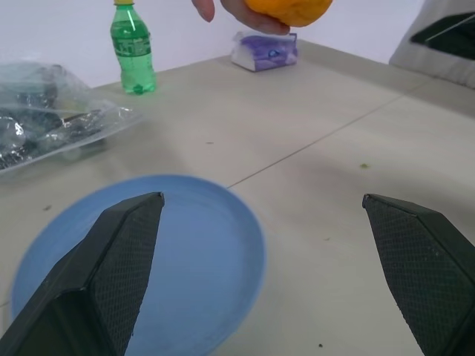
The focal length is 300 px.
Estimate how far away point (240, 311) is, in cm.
21.3
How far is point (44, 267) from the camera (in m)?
0.24
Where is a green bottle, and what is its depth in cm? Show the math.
Location: (131, 52)
Edges: (114, 50), (150, 42)
Size in pixels = √((150 - 114)² + (50 - 42)²) = 37 px
Actual size ≈ 6.2 cm
Distance from the camera = focal length × actual size / size in pixels = 300 × 6.2 / 37 = 50.3 cm
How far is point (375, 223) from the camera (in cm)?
9.7
